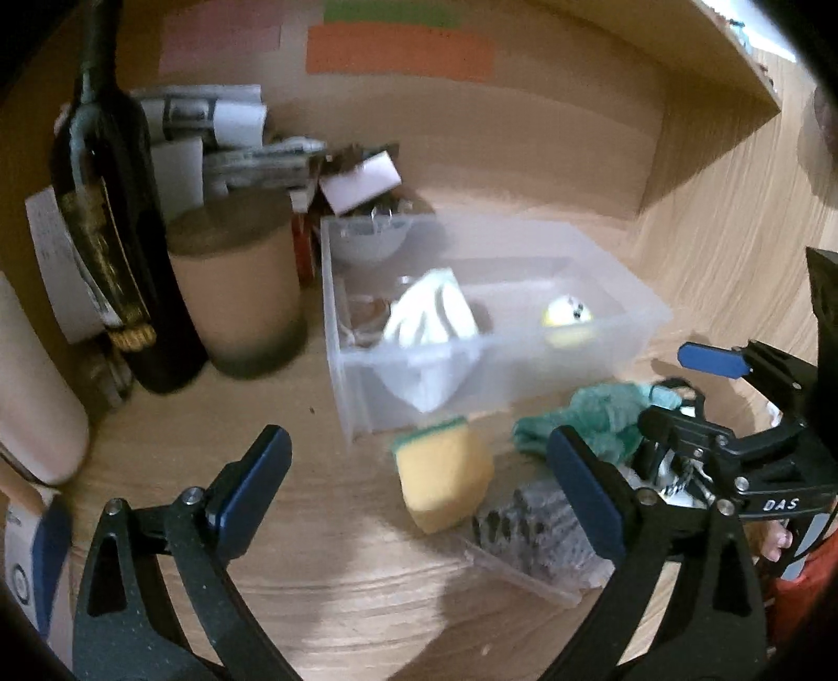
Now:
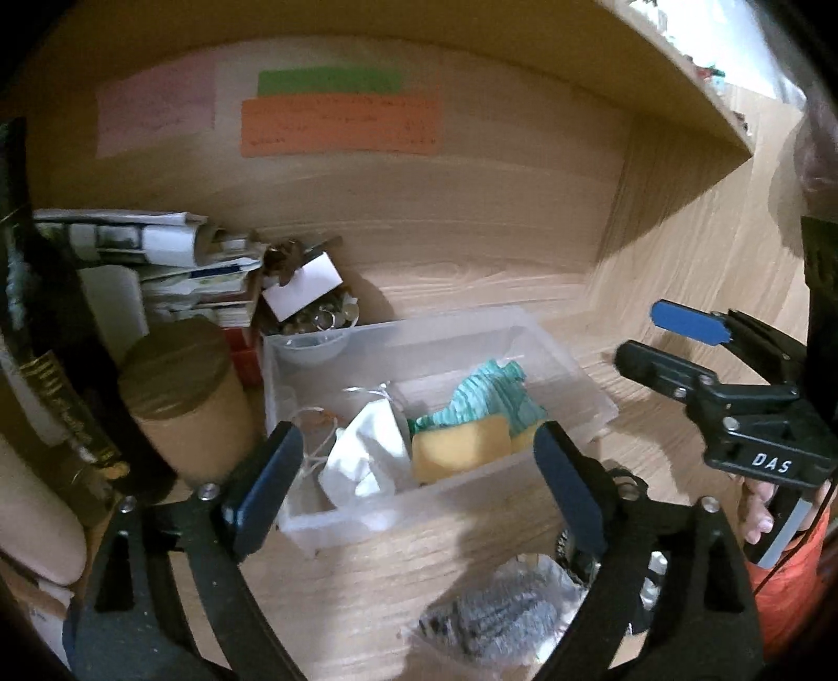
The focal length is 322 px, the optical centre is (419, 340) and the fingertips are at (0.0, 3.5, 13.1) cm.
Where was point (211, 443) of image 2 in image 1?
[254, 299]
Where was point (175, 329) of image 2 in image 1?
[232, 197]
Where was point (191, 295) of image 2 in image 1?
[253, 168]
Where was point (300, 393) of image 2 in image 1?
[350, 287]
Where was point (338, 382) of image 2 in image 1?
[390, 279]
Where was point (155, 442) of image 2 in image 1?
[191, 299]
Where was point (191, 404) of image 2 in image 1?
[240, 239]
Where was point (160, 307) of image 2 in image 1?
[219, 183]
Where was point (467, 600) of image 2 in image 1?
[531, 488]
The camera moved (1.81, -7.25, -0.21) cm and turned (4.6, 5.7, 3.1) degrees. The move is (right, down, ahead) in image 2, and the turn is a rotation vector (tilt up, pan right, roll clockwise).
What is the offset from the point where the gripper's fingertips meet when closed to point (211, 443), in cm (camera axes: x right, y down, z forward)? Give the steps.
Same point in image 1: (254, 299)
Lens distortion: too large to triangulate
Depth ≈ 16.9 cm
Right of the camera ≈ -13.5 cm
Down from the camera ≈ 6.7 cm
Offset = (right, down, depth) - fingertips = (-13.5, 6.7, 16.9) - (0.0, 3.5, 13.1) = (-13.5, 3.2, 3.8) cm
Between the fingers? no
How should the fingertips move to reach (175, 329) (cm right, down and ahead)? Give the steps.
Same point in image 1: (232, 197)
Lens distortion: too large to triangulate
Depth ≈ 18.3 cm
Right of the camera ≈ -17.7 cm
Down from the camera ≈ -0.8 cm
Offset = (right, down, depth) - fingertips = (-17.7, -0.8, 18.3) - (0.0, 3.5, 13.1) = (-17.7, -4.3, 5.2) cm
Between the fingers? no
